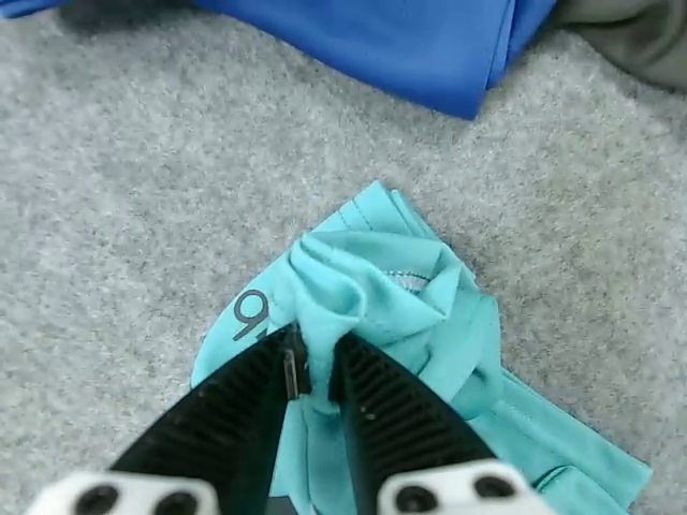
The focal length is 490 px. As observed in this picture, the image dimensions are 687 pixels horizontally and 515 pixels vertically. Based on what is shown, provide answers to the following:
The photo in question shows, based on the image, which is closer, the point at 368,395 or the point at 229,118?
the point at 368,395

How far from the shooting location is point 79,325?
17.7 centimetres

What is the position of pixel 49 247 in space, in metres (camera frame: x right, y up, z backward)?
(-0.099, 0.002, -0.171)

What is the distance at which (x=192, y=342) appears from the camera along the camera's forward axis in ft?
0.599

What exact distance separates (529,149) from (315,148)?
3.11 inches

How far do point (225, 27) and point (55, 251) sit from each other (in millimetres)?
97

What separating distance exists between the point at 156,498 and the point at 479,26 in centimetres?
14.1

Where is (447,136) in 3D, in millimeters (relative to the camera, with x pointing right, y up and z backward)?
(41, 42, -177)

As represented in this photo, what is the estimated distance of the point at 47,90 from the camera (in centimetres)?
16.2

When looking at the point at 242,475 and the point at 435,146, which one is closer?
the point at 242,475

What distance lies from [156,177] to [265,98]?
4.7cm

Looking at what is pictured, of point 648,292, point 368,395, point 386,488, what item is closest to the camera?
point 386,488

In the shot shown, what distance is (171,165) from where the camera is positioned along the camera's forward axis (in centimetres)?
17.0

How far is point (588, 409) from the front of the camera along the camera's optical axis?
7.99 inches

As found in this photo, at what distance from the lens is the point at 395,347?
13.6cm

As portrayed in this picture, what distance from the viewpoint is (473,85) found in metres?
0.151

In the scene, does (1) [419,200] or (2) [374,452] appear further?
(1) [419,200]

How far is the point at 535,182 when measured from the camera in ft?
0.600

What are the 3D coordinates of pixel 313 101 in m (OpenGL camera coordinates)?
(-0.006, 0.053, -0.170)

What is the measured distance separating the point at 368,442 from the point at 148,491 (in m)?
0.038

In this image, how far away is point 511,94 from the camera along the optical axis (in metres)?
0.176

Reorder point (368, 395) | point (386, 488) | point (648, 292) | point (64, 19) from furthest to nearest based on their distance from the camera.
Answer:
point (648, 292), point (64, 19), point (368, 395), point (386, 488)

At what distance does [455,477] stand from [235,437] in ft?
0.127
